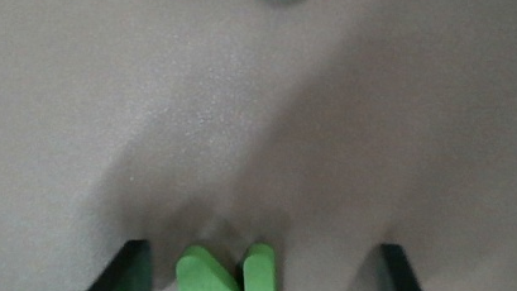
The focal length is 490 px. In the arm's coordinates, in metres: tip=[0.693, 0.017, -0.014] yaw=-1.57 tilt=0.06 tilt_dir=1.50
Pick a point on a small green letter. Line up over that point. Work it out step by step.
Small green letter: pixel (207, 287)
Spot straight below the gripper: (263, 275)
Gap right in the picture ≈ -0.014 m
Gap up in the picture ≈ 0.005 m (measured in the arm's xy plane; from this camera angle, the point appears below the landing spot)
Picture right, in the arm's axes = (cos(yaw), sin(yaw)) = (cos(-1.57), sin(-1.57)) = (0.001, -1.000)
Picture up, in the arm's axes = (-sin(yaw), cos(yaw)) = (1.000, 0.001)
Move = gap right × picture right + gap up × picture up = -0.014 × (0.001, -1.000) + 0.005 × (1.000, 0.001) = (0.005, 0.014) m
Target = tip + move = (0.693, 0.017) + (0.005, 0.014) = (0.698, 0.031) m
Length of the move = √(0.005² + 0.014²) = 0.015 m
Lined up already (within 0.02 m)? 0.015 < 0.02, so yes
